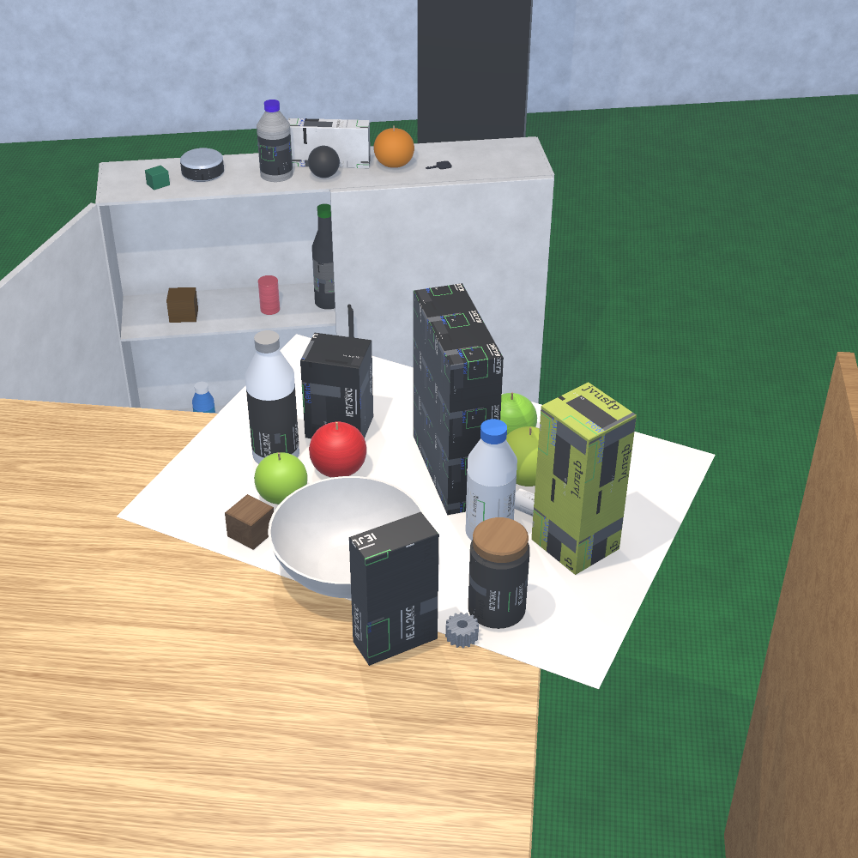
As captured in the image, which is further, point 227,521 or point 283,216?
point 283,216

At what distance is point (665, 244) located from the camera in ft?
12.434

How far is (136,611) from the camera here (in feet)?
5.049

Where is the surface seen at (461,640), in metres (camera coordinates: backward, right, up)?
(-1.495, 0.035, -0.231)

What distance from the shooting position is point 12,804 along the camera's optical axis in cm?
133.5

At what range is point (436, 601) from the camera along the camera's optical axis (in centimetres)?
147.1

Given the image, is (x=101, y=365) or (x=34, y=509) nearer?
(x=34, y=509)

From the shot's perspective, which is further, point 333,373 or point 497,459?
point 333,373

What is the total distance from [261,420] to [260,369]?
0.072 meters

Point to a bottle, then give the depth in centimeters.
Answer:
[490, 477], 155.9 centimeters

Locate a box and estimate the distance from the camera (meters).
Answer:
(337, 383), 1.715 meters

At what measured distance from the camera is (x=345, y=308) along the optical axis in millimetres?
2860

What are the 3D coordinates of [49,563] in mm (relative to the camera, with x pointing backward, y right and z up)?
(-1599, -443, -157)

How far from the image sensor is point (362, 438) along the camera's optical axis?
1.702 m

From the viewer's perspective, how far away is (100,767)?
1.370 m

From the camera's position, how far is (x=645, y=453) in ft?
5.788

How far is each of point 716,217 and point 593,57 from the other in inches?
30.75

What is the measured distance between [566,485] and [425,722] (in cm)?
30.9

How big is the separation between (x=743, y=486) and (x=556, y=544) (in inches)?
58.92
